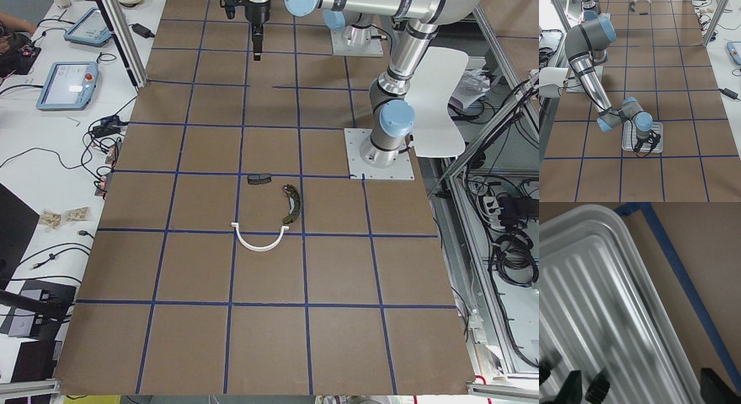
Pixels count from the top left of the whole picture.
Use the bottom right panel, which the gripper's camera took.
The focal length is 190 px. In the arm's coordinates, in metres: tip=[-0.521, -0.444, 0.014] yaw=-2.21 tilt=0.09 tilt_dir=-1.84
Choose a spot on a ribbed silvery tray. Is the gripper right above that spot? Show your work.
Ribbed silvery tray: at (628, 240)
Where the gripper would land: (637, 367)
Offset right in the image ≈ -0.008 m
Offset up in the image ≈ 0.109 m
Image right, in the arm's axes = (cos(yaw), sin(yaw)) = (cos(-2.21), sin(-2.21)) = (-0.597, -0.803)
Image up, in the arm's axes = (-sin(yaw), cos(yaw)) = (0.803, -0.597)
Move = offset right × image right + offset up × image up = -0.008 × (-0.597, -0.803) + 0.109 × (0.803, -0.597) = (0.092, -0.059) m
New position = tip + move = (-0.521, -0.444) + (0.092, -0.059) = (-0.429, -0.503) m
Distance to move = √(0.092² + (-0.059)²) = 0.109 m
Lined up (within 0.02 m)? 0.109 ≥ 0.02, so no
